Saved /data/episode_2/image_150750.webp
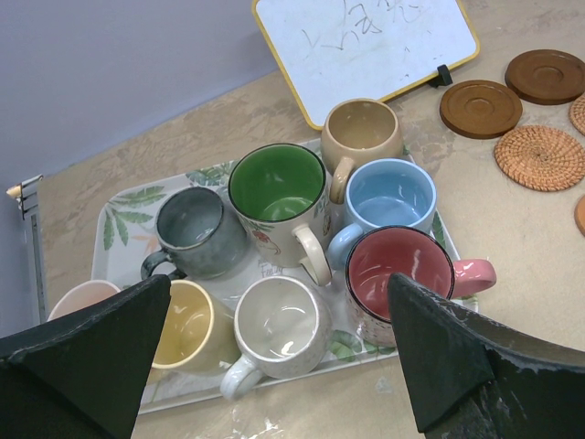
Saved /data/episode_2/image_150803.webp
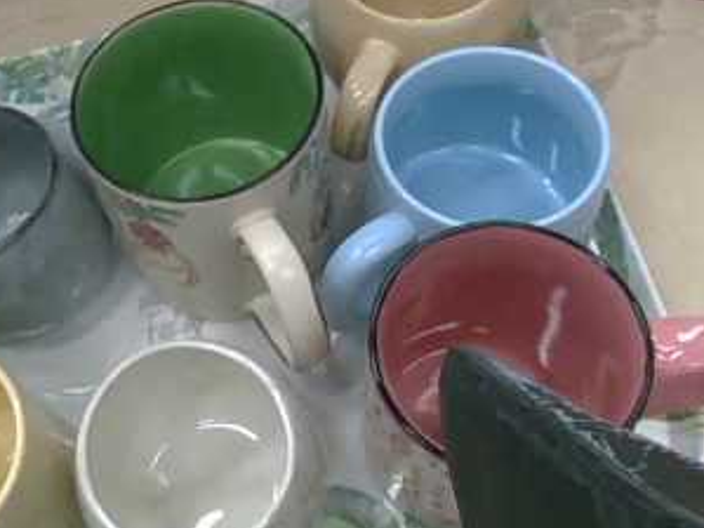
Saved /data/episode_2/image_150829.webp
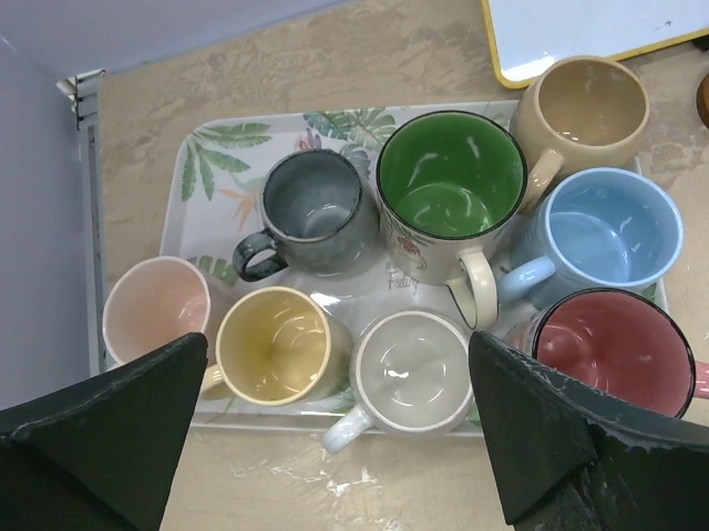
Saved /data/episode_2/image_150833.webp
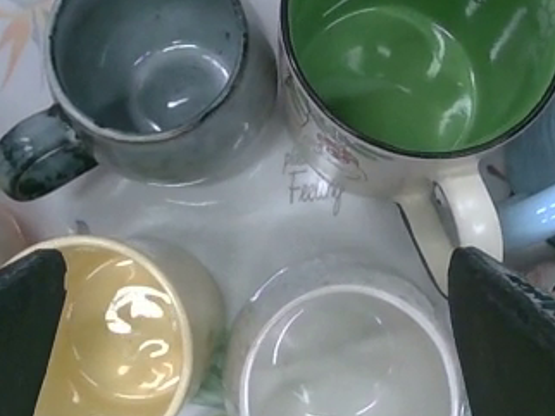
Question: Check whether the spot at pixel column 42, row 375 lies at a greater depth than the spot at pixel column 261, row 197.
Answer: no

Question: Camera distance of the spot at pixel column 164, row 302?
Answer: about 0.320 m

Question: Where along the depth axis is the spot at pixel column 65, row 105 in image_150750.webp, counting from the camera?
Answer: about 0.546 m

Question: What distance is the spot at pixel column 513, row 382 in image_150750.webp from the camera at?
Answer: about 0.065 m

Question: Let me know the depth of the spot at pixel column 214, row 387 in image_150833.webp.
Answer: about 0.327 m

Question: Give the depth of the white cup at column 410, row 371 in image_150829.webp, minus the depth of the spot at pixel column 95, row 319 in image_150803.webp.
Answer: -0.072 m

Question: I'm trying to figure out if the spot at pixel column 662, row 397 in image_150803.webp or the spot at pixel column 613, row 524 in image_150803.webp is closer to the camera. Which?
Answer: the spot at pixel column 613, row 524 in image_150803.webp

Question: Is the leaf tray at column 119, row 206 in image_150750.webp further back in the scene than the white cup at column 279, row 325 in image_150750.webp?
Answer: yes

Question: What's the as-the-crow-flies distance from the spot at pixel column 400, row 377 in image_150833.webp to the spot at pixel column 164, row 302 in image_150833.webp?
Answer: about 0.114 m

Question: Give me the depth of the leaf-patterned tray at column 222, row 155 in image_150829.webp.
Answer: about 0.459 m

